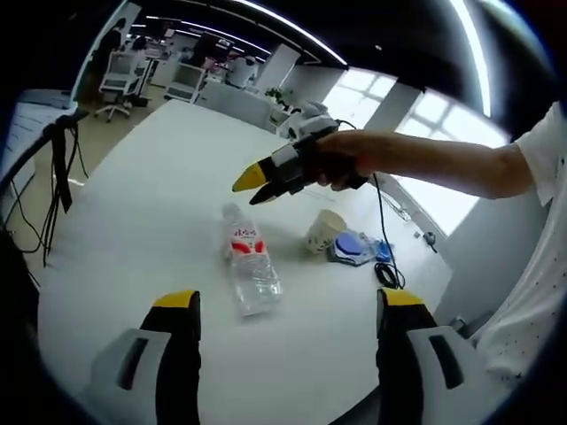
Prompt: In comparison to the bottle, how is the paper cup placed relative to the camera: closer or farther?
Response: farther

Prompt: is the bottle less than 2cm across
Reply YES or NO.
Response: NO

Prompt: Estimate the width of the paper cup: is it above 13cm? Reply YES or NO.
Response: NO

